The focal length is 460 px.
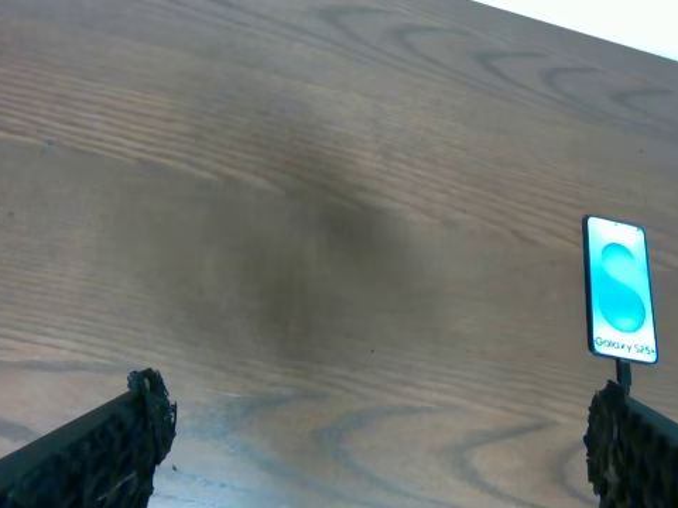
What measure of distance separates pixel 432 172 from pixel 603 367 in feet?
0.867

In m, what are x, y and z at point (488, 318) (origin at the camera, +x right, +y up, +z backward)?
(0.145, -0.063, -0.436)

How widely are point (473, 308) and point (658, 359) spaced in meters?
0.209

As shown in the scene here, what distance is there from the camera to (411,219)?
0.465 meters

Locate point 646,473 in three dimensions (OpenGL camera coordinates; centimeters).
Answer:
(5.3, -3.8, -7.5)

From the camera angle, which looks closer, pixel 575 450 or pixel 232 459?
pixel 232 459

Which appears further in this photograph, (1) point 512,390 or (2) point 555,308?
(2) point 555,308

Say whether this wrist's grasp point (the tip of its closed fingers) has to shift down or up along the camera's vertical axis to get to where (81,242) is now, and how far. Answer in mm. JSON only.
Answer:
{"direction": "up", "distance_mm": 44}

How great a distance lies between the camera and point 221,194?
1.454 ft

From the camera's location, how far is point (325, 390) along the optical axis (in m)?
0.390

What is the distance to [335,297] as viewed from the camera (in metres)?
0.422

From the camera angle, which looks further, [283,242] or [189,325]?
[283,242]

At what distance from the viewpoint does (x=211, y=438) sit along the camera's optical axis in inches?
14.38

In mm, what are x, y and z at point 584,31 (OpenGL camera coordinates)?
(348, 317, -621)

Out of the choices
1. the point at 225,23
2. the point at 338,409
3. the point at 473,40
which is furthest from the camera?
the point at 473,40

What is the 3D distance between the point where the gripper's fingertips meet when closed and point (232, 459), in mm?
308

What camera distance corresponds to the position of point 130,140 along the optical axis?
0.450 metres

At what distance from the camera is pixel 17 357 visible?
368 millimetres

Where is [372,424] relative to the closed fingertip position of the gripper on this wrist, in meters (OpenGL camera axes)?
(0.021, -0.110, -0.291)

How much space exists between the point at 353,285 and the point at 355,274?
11 millimetres

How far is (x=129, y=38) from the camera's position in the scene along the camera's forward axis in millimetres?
494

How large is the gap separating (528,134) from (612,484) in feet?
1.687

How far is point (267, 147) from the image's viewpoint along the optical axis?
470 millimetres

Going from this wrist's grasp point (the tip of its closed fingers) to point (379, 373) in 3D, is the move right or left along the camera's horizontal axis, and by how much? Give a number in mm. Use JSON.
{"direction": "right", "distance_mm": 29}

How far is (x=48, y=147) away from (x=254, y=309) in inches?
9.45

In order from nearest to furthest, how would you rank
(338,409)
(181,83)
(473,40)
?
(338,409) < (181,83) < (473,40)

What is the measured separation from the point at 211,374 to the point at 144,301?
0.084 metres
